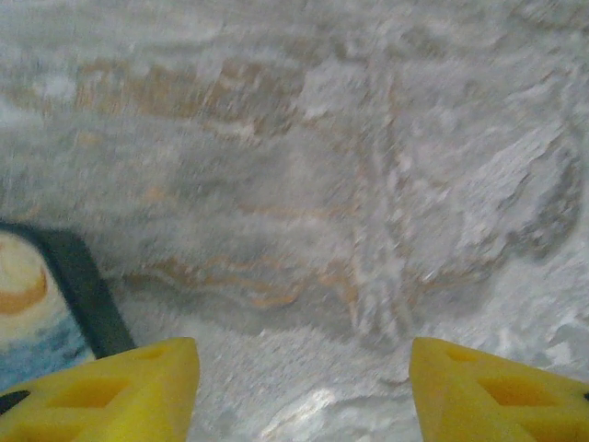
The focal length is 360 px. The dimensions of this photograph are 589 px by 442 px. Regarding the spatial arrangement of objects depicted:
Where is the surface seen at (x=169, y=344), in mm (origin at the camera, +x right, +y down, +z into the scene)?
(-30, 29, 84)

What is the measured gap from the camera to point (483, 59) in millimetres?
276

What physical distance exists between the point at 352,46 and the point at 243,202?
0.410 ft

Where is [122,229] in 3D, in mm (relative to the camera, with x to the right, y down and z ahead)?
(-88, 4, 179)

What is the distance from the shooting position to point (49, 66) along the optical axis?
6.62 inches

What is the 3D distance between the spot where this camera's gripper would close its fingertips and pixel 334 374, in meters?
0.144

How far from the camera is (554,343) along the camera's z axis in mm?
302

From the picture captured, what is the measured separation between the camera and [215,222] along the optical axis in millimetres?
197

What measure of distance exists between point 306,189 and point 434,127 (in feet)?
0.365

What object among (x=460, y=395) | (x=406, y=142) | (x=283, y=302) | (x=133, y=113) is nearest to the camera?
(x=460, y=395)

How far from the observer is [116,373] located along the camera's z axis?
7.1cm

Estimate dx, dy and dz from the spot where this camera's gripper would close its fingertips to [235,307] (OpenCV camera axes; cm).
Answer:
(-3.7, 1.2, 10.7)

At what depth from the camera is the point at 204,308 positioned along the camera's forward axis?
0.194 metres

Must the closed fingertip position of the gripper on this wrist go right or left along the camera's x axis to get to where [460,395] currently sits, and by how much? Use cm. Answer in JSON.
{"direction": "right", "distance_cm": 2.8}

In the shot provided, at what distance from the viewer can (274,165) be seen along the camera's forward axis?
210 millimetres

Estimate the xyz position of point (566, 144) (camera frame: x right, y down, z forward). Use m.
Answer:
(0.234, -0.068, 0.313)

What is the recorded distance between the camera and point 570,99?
1.037 ft

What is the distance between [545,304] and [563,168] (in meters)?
0.118

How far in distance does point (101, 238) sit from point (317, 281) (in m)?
0.120

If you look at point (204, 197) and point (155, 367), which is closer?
point (155, 367)

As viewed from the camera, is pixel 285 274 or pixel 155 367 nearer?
pixel 155 367

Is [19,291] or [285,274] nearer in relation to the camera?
[19,291]

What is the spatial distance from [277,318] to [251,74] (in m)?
0.141

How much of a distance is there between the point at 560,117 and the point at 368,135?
0.201 meters

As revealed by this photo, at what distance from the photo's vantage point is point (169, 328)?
0.187m

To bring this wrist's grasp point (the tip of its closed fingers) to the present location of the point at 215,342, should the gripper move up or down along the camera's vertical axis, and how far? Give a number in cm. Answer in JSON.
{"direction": "down", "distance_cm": 3.0}

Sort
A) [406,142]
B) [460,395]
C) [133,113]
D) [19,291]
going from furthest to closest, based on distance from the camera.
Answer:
[406,142], [133,113], [19,291], [460,395]
